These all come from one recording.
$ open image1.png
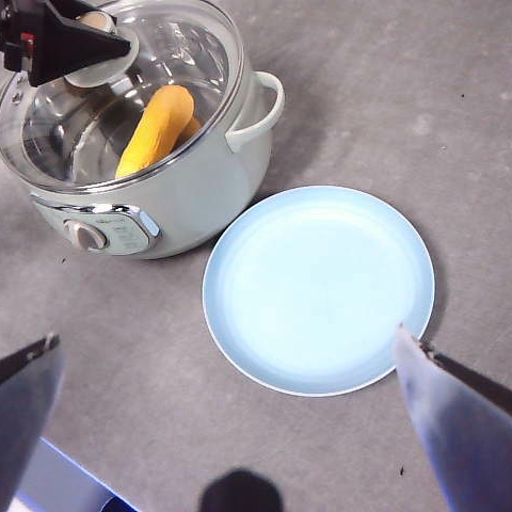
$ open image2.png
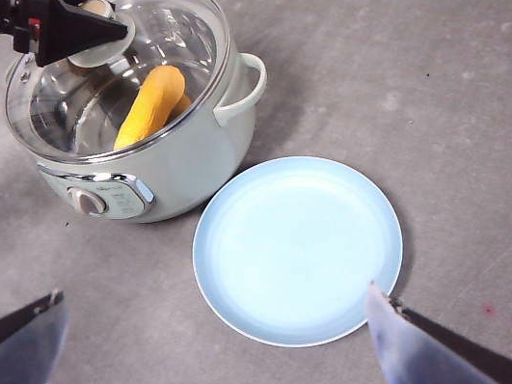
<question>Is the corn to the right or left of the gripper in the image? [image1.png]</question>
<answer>Left.</answer>
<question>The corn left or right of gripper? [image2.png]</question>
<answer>Left.</answer>
